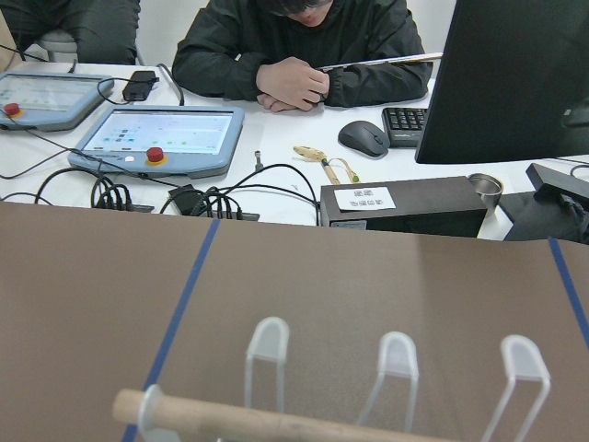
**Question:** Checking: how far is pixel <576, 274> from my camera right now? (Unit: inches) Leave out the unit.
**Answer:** 18.1

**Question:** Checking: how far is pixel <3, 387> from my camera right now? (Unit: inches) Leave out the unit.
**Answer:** 14.7

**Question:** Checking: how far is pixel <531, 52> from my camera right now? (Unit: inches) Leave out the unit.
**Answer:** 18.1

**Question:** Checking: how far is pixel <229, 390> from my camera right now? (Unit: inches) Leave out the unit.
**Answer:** 14.5

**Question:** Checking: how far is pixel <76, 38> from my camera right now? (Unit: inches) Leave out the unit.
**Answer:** 50.4

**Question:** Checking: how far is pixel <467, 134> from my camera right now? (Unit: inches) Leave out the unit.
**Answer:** 21.0

